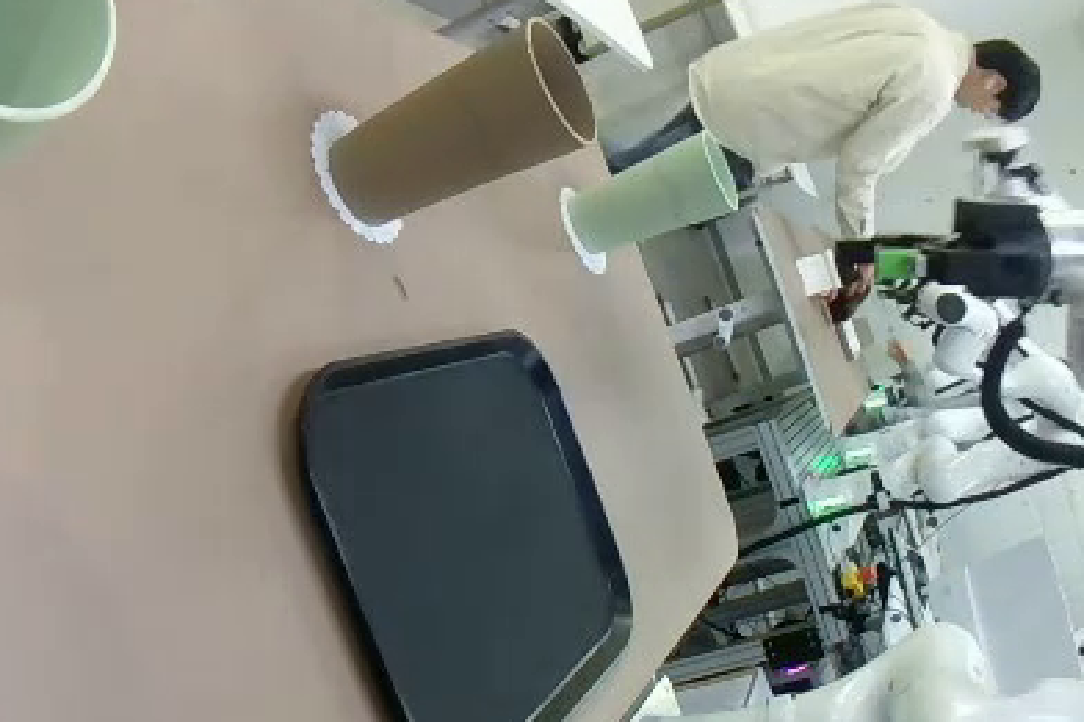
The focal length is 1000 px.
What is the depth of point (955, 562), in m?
2.827
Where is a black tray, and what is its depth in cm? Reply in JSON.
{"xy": [443, 471], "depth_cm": 63.2}
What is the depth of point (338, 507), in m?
0.522
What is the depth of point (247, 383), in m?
0.480
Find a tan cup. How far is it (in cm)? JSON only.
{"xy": [504, 112], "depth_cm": 56.2}
